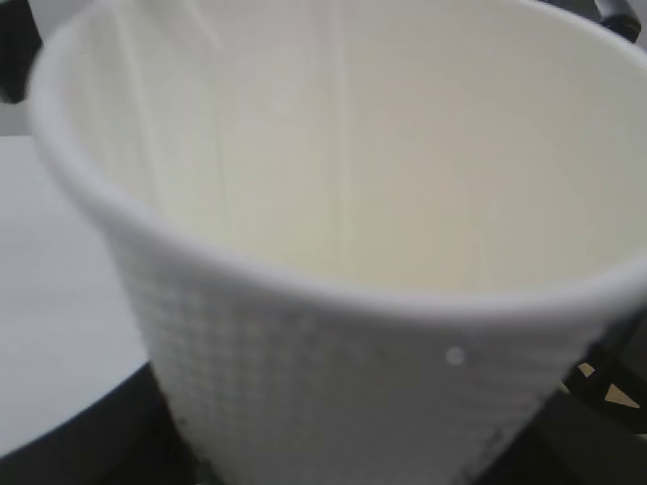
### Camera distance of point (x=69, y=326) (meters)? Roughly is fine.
Approximately 0.38 m.

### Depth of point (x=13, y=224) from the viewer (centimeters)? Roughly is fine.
Approximately 47 cm.

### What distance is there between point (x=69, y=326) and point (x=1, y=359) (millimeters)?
Approximately 46 mm.

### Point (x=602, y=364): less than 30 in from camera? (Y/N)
Y.

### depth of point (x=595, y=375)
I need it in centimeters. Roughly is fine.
Approximately 36 cm.

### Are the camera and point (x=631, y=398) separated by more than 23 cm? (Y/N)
Y.

